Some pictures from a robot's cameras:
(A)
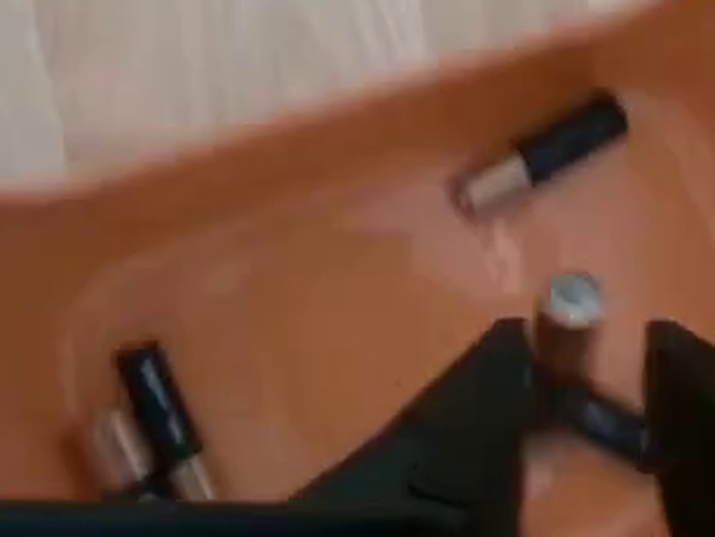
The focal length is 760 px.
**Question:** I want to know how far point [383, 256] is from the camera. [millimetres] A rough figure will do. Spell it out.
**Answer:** Two hundred millimetres.

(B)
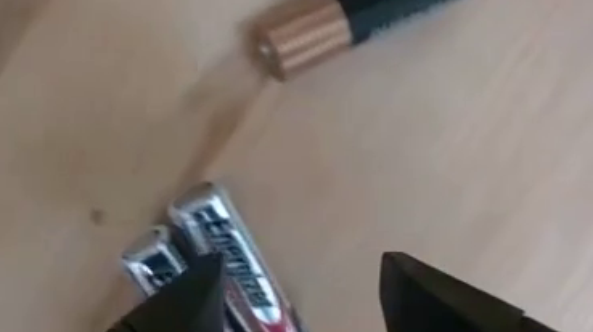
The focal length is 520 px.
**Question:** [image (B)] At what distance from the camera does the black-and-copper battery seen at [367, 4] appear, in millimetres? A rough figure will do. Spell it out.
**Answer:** One hundred nine millimetres.

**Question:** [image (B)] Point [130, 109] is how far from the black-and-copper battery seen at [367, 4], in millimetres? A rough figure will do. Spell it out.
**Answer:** Fifty-four millimetres.

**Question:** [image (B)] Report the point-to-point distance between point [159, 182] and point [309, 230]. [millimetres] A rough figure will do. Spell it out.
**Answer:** Thirty-nine millimetres.

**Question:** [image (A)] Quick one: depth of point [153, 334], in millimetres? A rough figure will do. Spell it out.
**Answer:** Two hundred millimetres.

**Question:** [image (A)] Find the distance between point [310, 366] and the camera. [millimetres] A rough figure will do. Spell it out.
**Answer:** Two hundred millimetres.

